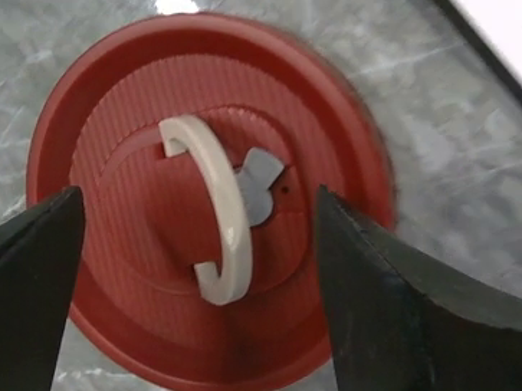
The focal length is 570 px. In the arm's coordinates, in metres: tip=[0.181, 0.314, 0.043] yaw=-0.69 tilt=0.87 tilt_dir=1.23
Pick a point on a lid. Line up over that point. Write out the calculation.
Lid: pixel (199, 127)
Spot straight below the gripper: (214, 193)
Offset right in the picture ≈ 0.000 m
Offset up in the picture ≈ 0.020 m
Picture right, in the arm's axes = (cos(yaw), sin(yaw)) = (cos(-0.69), sin(-0.69)) = (0.771, -0.637)
Picture up, in the arm's axes = (-sin(yaw), cos(yaw)) = (0.637, 0.771)
Move = offset right * picture right + offset up * picture up = 0.000 * (0.771, -0.637) + 0.020 * (0.637, 0.771) = (0.013, 0.015) m
Goal = tip + move = (0.181, 0.314) + (0.013, 0.015) = (0.194, 0.329) m
Length of the move = sqrt(0.013^2 + 0.015^2) = 0.01985 m
Lined up before the move (within 0.02 m)? 0.01985 < 0.02, so yes
